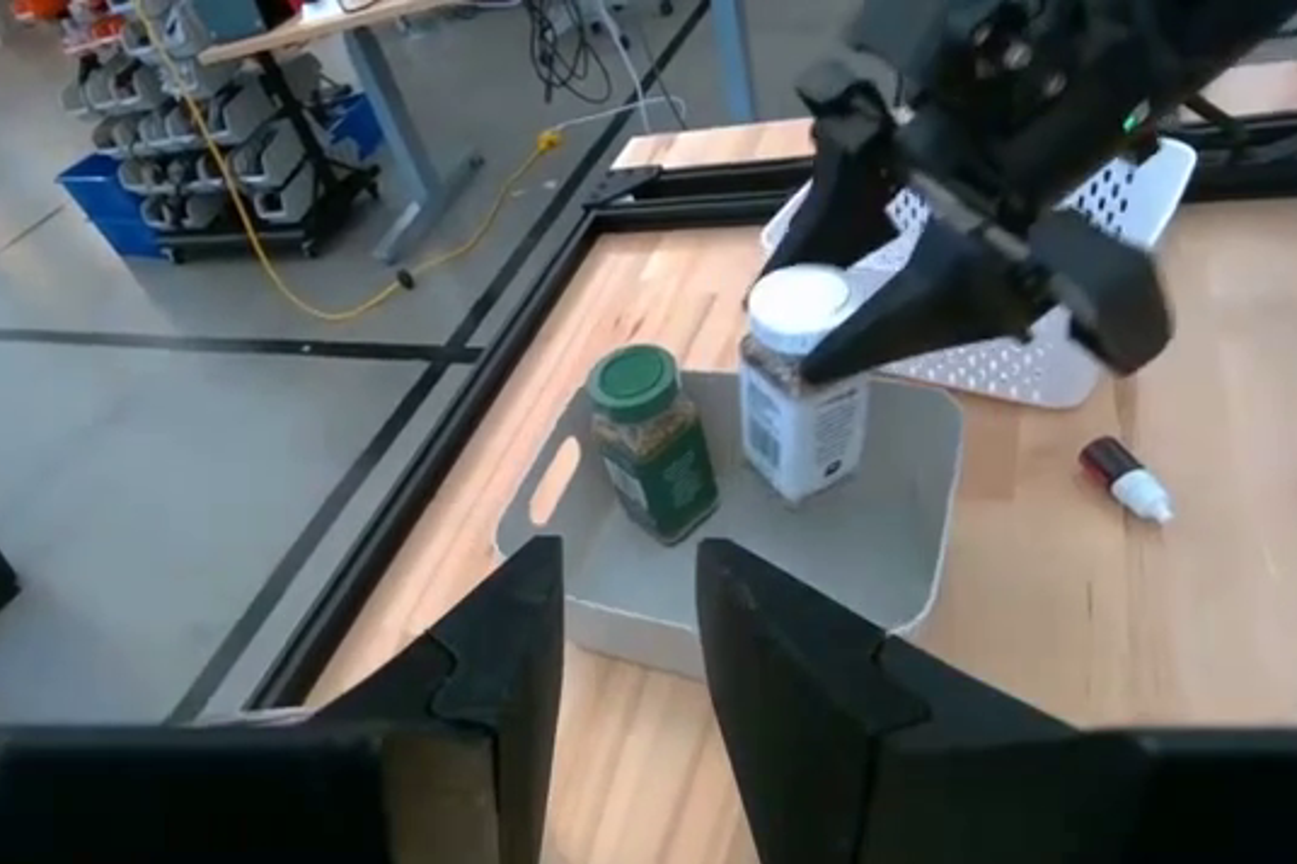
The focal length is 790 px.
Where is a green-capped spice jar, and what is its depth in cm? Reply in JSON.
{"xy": [649, 436], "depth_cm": 38.4}
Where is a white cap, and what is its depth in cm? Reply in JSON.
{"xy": [802, 294], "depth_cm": 31.4}
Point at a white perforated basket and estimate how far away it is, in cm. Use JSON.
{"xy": [1036, 373], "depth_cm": 41.3}
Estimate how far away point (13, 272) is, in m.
3.878
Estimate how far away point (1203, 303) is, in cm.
44.4
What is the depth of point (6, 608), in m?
2.033
